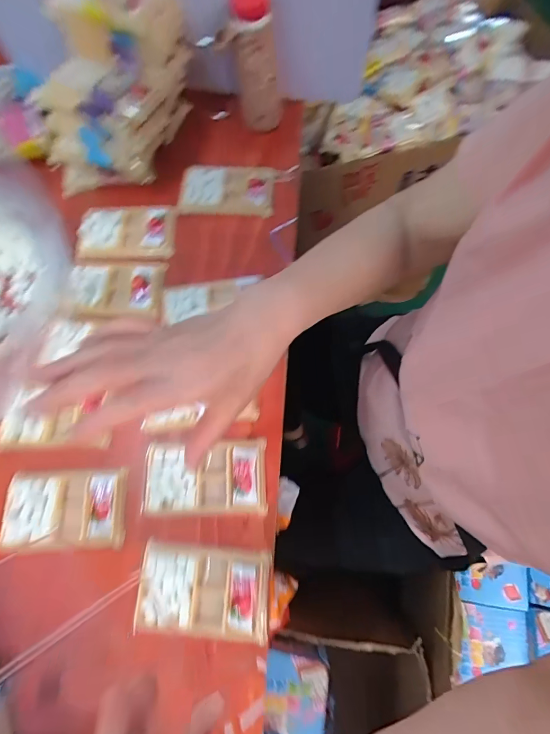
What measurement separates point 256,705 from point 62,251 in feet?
1.927

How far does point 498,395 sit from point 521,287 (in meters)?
0.077

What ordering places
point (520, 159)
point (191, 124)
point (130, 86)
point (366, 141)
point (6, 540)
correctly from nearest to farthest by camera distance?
point (520, 159) < point (6, 540) < point (130, 86) < point (191, 124) < point (366, 141)

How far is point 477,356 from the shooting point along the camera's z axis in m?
0.271

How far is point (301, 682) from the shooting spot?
54.4cm

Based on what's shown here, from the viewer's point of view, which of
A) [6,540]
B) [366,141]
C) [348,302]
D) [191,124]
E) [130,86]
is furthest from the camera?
[366,141]

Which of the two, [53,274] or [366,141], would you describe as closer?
[53,274]

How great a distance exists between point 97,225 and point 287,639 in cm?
73.4

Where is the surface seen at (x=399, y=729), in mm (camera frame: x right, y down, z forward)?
(81, 237, 226)

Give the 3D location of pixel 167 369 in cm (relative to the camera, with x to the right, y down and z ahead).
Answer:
(-7.1, 0.2, 22.7)

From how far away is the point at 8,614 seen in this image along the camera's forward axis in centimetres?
37.0

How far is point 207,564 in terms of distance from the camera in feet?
1.190

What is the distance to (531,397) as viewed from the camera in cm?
22.8

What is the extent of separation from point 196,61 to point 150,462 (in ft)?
1.816

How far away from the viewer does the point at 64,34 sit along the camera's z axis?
1.642 ft

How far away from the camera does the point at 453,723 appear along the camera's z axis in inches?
9.02

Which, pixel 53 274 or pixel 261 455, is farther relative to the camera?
pixel 53 274

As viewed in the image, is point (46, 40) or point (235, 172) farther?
point (46, 40)

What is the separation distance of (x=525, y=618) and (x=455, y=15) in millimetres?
1233

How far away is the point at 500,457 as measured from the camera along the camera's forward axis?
255mm

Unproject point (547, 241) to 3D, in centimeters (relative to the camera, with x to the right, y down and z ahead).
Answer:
(17.2, -7.9, 21.9)

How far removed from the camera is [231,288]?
1.487 ft

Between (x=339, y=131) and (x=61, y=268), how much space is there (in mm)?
557
